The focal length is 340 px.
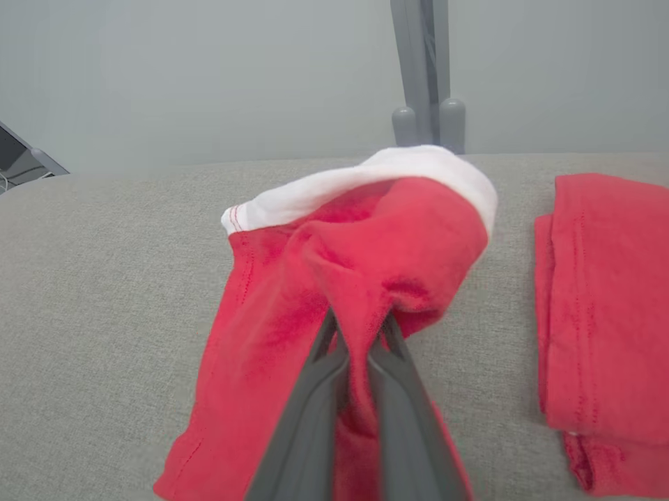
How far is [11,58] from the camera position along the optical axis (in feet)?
2.137

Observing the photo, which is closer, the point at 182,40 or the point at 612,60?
the point at 612,60

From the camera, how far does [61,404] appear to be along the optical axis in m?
0.251

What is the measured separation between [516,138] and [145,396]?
0.608m

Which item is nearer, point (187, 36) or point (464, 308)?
point (464, 308)

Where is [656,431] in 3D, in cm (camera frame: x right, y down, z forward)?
(12.7, 7.2, 12.4)

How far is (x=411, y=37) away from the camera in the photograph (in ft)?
1.520

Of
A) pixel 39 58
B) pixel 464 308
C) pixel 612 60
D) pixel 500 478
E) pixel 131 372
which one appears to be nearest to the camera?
pixel 500 478

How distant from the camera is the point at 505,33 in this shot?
428mm

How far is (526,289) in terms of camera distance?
20.7 centimetres

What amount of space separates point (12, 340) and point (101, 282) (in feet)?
0.297

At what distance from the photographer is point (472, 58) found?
46.6 centimetres

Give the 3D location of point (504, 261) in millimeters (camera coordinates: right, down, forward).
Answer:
(114, 8, 223)

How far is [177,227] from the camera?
13.32 inches

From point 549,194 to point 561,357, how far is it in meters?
0.144

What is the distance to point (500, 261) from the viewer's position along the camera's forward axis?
0.734 feet

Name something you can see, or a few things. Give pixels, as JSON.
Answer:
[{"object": "garment", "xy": [298, 307]}]

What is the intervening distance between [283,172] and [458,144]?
1.202ft
